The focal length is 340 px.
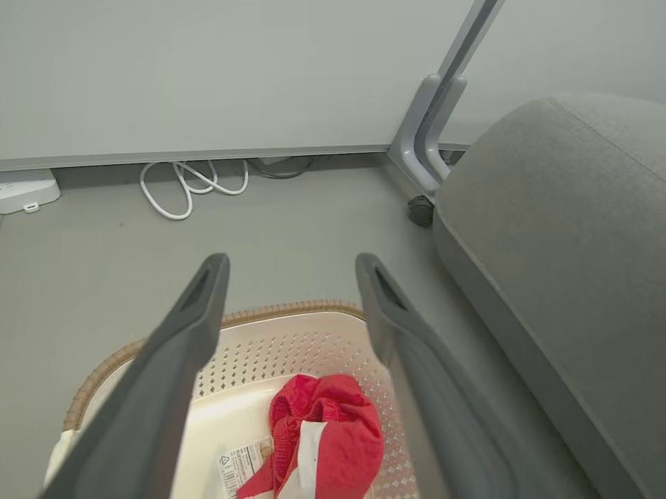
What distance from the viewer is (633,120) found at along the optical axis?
40.2cm

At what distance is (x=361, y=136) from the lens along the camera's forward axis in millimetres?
696

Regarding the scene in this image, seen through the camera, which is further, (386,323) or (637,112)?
(637,112)

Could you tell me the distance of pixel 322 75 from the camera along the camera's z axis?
1.798 feet

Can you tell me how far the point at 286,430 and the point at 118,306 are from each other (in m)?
0.274

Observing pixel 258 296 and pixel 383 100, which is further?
pixel 383 100

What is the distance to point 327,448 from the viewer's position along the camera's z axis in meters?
0.291

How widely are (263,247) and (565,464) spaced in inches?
21.03

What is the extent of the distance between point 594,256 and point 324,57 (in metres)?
0.451

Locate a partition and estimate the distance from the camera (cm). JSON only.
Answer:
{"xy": [137, 70], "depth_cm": 41.7}

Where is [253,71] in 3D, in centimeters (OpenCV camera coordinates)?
(-11.9, -26.8, 49.0)

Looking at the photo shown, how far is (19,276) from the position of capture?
0.411m

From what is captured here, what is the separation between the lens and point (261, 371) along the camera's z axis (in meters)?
0.391

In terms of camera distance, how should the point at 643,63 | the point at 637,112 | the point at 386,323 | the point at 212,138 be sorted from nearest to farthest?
the point at 386,323 < the point at 637,112 < the point at 212,138 < the point at 643,63

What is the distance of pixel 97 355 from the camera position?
1.269ft

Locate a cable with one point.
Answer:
(187, 185)

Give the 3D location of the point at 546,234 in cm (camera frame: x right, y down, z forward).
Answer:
(25.4, -1.8, 42.4)

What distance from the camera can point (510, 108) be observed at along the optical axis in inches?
32.95

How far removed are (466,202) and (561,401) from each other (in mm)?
284
